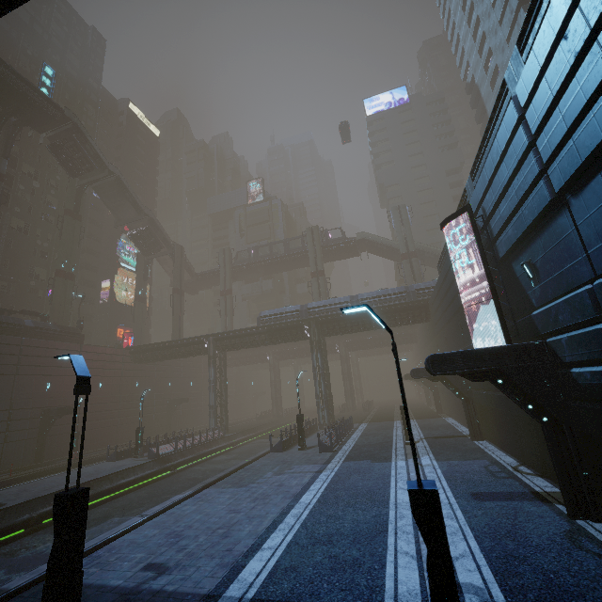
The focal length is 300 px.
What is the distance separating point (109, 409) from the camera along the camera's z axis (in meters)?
37.4

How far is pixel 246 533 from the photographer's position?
959 cm

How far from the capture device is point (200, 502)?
13.0 m

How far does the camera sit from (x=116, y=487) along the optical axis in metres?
18.9

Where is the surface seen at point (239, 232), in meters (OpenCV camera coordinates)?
(-14.80, -16.38, 72.31)

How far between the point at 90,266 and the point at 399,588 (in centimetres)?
6282

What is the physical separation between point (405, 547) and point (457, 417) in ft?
79.4

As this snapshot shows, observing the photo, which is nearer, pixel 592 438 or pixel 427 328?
pixel 592 438

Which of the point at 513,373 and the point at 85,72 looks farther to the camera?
the point at 85,72

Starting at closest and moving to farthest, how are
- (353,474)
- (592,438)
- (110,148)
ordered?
1. (592,438)
2. (353,474)
3. (110,148)

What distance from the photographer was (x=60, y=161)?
38.8 metres

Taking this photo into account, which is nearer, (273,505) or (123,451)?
(273,505)

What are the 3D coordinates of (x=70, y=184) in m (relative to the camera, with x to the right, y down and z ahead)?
(-32.61, -16.40, 42.50)

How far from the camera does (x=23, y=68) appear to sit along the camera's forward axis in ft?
150

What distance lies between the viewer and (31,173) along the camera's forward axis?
1747 inches

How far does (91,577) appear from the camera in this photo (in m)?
7.99

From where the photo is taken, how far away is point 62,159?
3859cm

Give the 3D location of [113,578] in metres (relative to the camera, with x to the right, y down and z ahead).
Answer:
(-4.89, 7.22, 7.84)

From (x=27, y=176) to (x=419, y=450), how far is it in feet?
196

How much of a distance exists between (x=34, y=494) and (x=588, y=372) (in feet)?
86.3

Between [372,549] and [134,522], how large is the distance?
1026 cm

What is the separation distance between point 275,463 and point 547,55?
21259mm

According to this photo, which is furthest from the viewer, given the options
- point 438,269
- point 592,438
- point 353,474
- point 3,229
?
point 3,229
